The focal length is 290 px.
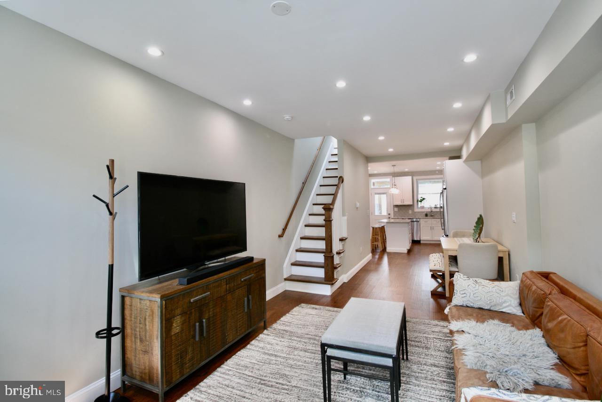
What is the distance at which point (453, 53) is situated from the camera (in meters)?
2.38

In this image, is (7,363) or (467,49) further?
(467,49)

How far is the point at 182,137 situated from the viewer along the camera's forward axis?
2.96 m

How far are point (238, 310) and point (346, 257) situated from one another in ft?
9.83

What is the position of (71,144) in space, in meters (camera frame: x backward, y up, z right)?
(-2.05, 0.40, -1.63)

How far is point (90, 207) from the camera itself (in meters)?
2.14

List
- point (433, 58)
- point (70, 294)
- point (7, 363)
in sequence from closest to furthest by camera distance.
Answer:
1. point (7, 363)
2. point (70, 294)
3. point (433, 58)

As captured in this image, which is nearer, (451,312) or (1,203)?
(1,203)

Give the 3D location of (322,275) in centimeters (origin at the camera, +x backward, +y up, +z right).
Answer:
(-492, -127, 37)

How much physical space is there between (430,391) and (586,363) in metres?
0.97

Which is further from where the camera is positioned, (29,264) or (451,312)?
(451,312)

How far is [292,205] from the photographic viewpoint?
5.22 meters

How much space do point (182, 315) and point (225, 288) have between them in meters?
0.53

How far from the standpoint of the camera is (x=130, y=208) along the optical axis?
2.41 metres

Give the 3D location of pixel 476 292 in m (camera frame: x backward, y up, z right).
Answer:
(-2.63, -0.83, 1.59)

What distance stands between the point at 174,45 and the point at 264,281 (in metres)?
2.48

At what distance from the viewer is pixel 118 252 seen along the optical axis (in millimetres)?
2324

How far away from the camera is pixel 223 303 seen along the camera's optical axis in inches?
105

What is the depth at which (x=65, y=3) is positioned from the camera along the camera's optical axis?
5.64 feet

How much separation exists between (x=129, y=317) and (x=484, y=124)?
14.0 feet

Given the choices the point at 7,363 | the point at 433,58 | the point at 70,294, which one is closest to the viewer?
the point at 7,363

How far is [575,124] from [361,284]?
3721 millimetres

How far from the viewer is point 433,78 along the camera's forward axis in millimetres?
2844
